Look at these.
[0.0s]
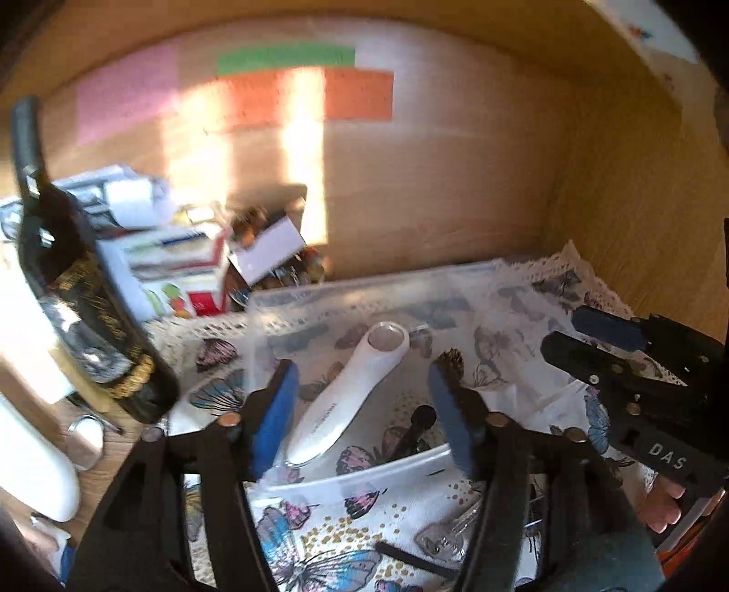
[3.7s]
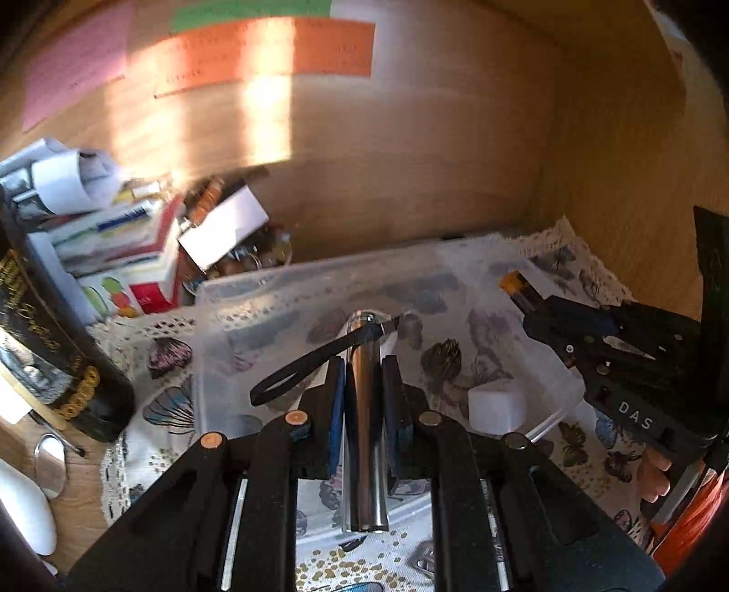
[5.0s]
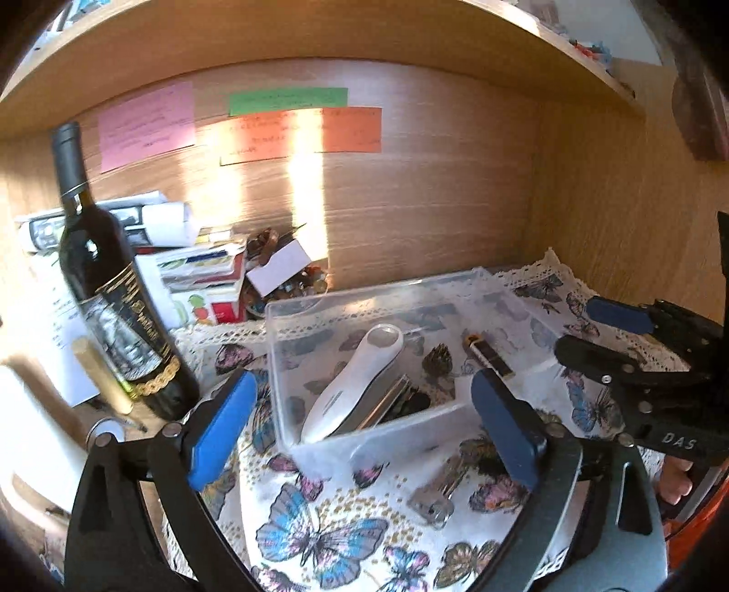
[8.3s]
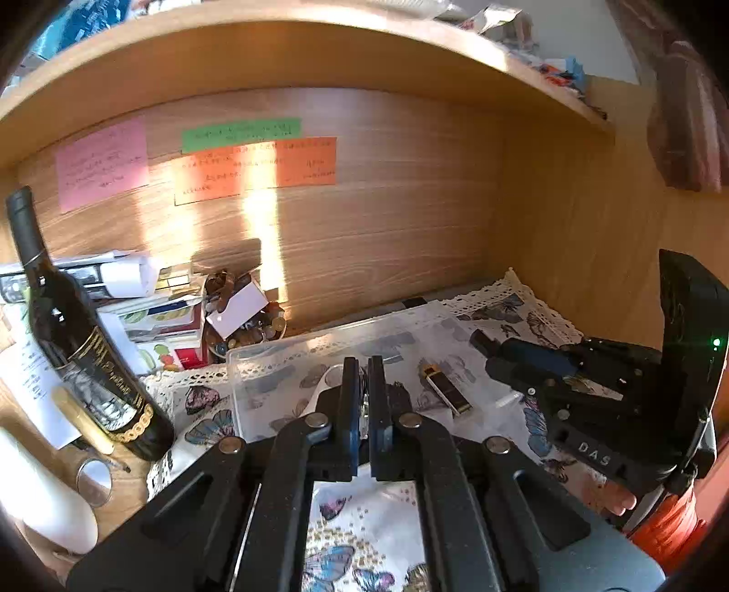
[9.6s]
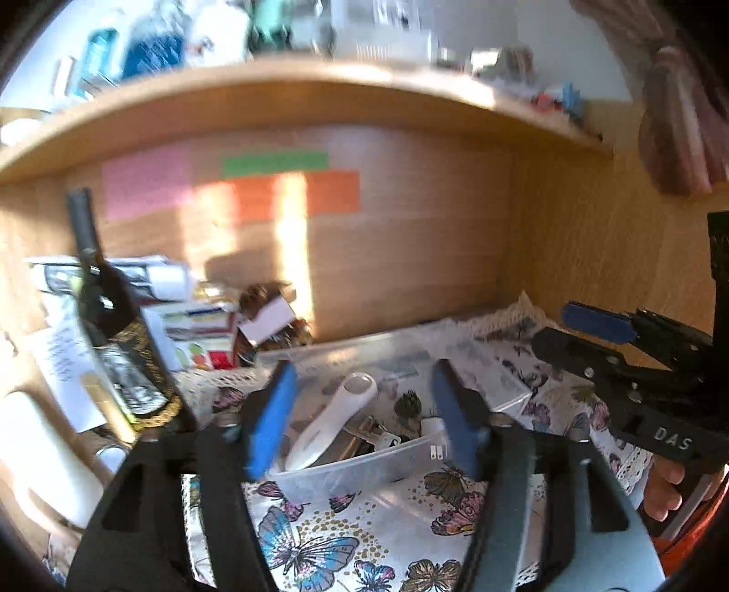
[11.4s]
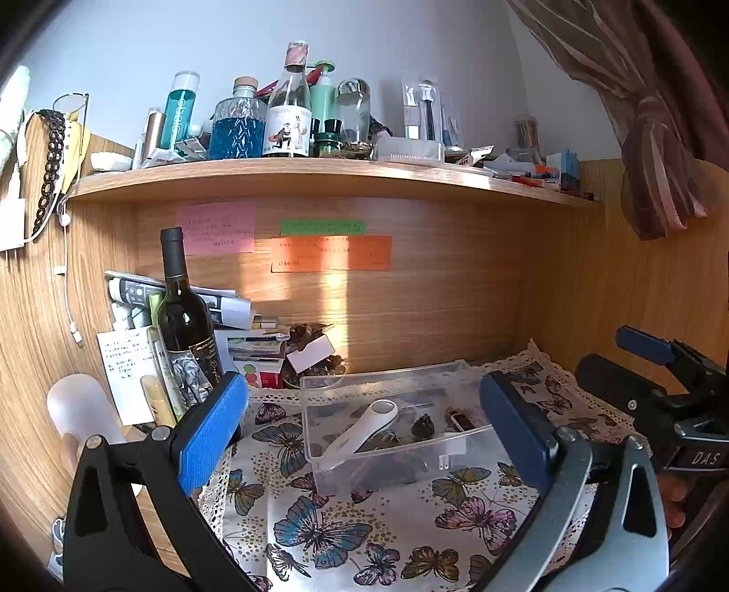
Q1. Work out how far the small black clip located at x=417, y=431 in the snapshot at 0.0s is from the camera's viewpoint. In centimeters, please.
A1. 19.3

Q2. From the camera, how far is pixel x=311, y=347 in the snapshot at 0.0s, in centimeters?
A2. 26.7

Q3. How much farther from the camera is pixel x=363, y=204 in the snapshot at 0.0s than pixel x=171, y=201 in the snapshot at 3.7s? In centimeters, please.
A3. 16.9

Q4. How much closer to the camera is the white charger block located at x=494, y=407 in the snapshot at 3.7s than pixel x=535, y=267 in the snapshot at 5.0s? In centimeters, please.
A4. 27.8

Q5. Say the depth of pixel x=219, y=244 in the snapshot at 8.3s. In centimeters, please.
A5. 31.5

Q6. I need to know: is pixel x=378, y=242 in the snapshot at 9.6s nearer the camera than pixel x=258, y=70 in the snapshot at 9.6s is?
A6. no

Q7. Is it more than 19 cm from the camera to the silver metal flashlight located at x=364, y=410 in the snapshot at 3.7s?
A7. no

